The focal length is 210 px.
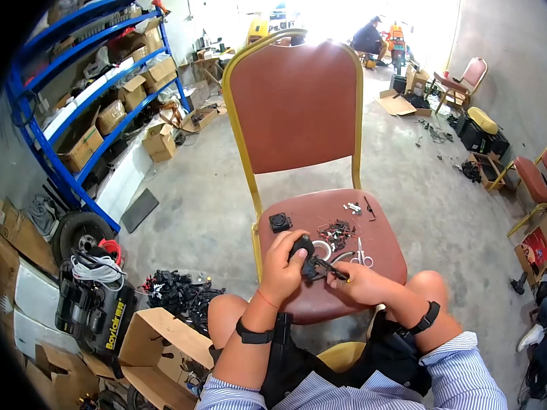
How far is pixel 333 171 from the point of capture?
132.5 cm

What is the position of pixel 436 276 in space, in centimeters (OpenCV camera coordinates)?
(38.9, 17.7, 37.4)

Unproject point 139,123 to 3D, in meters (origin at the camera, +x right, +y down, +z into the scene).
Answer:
(-1.268, -0.748, 1.563)

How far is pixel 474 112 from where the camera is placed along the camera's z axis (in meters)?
1.069

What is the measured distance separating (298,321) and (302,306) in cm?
4.2

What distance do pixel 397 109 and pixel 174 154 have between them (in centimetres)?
209.2

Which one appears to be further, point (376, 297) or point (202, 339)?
point (202, 339)

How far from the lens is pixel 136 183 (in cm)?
147.9

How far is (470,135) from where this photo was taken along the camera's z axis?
4.056 feet

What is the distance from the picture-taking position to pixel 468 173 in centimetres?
113.3

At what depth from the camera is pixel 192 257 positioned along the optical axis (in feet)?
3.560

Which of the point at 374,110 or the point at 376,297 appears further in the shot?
the point at 374,110

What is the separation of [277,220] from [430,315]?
0.452 meters

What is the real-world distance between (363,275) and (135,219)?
1.566m

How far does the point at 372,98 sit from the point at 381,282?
2156 millimetres

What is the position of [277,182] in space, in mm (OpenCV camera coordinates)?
(21, -137, 1276)

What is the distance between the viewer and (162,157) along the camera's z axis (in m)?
1.612

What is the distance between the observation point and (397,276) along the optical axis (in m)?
0.465

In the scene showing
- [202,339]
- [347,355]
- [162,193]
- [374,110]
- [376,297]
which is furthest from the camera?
[374,110]

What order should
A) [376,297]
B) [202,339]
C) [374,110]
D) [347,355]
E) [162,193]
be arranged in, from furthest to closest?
[374,110] > [162,193] > [202,339] > [347,355] > [376,297]

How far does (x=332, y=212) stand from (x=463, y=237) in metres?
1.028

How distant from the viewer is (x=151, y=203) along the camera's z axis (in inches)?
54.49

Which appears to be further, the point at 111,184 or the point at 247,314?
the point at 111,184
